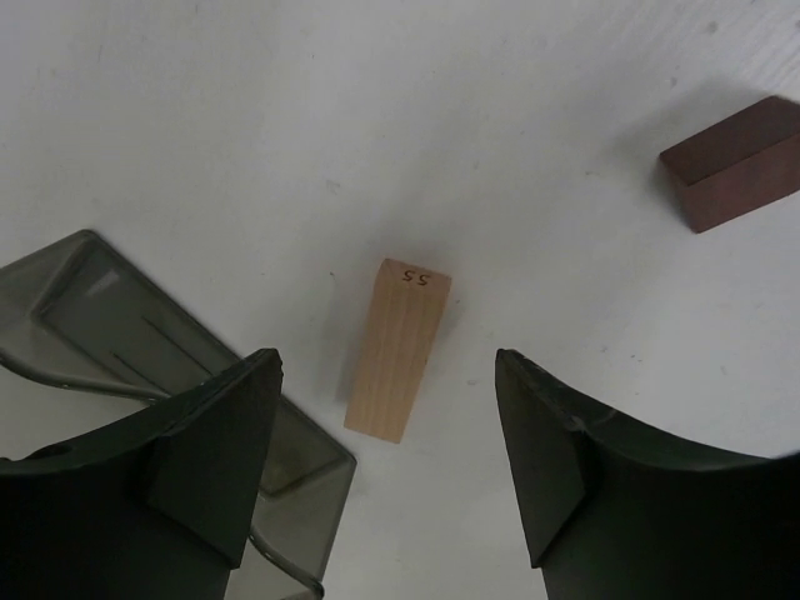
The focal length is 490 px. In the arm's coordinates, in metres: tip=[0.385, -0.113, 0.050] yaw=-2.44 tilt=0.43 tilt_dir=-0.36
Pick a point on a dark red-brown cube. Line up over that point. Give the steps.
Dark red-brown cube: pixel (738, 164)
Going straight down, the gripper lands at: (400, 323)
Error right in the picture: about 0.082 m
Error up in the picture: about 0.062 m
Picture right, in the arm's axes = (cos(yaw), sin(yaw)) = (cos(-2.44), sin(-2.44)) = (-0.764, -0.645)
Picture up, in the arm's axes = (-sin(yaw), cos(yaw)) = (0.645, -0.764)
Move = error right * picture right + error up * picture up = 0.082 * (-0.764, -0.645) + 0.062 * (0.645, -0.764) = (-0.023, -0.100) m
Goal = tip + move = (0.385, -0.113) + (-0.023, -0.100) = (0.362, -0.213) m
Length of the move = sqrt((-0.023)^2 + (-0.100)^2) = 0.103 m
Already lined up (within 0.02 m)? 0.103 >= 0.02, so no
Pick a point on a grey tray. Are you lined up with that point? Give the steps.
Grey tray: pixel (151, 363)
Going straight down, the gripper lands at: (400, 323)
Error right in the picture: about -0.119 m
Error up in the picture: about -0.043 m
Picture right, in the arm's axes = (cos(yaw), sin(yaw)) = (cos(-2.44), sin(-2.44)) = (-0.764, -0.645)
Picture up, in the arm's axes = (-sin(yaw), cos(yaw)) = (0.645, -0.764)
Move = error right * picture right + error up * picture up = -0.119 * (-0.764, -0.645) + (-0.043) * (0.645, -0.764) = (0.063, 0.110) m
Goal = tip + move = (0.385, -0.113) + (0.063, 0.110) = (0.448, -0.003) m
Length of the move = sqrt(0.063^2 + 0.110^2) = 0.127 m
Lined up (within 0.02 m)? 0.127 >= 0.02, so no
